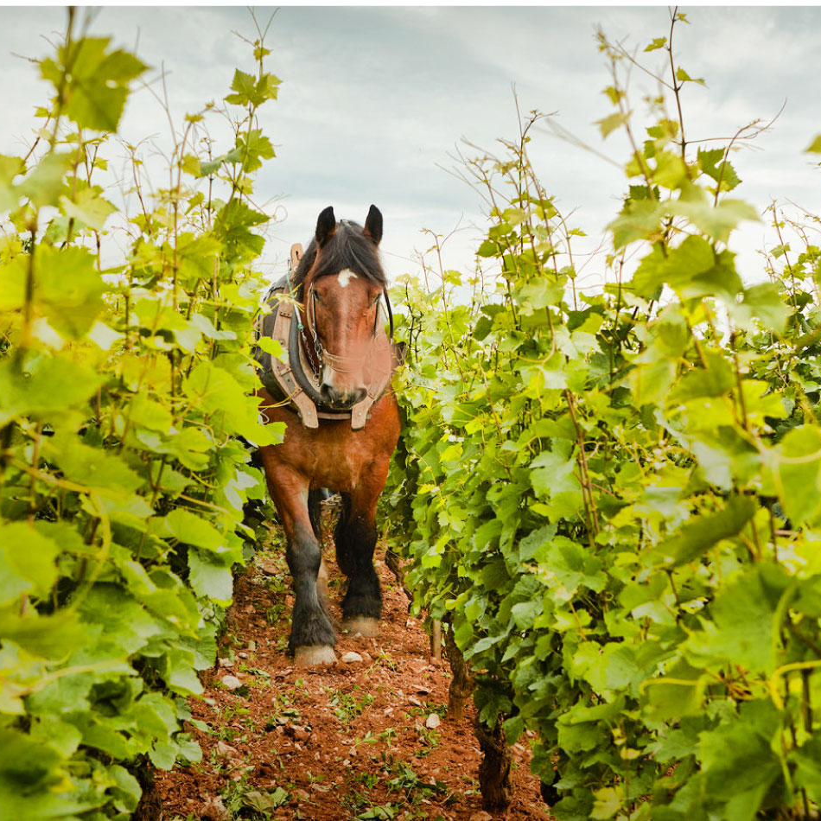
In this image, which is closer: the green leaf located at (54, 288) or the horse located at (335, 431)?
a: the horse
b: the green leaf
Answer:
b
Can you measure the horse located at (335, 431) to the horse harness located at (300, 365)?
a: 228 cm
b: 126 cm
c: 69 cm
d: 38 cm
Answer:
d
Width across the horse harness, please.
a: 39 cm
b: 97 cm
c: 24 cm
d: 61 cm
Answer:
d
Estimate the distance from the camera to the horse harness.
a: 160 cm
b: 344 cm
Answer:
b
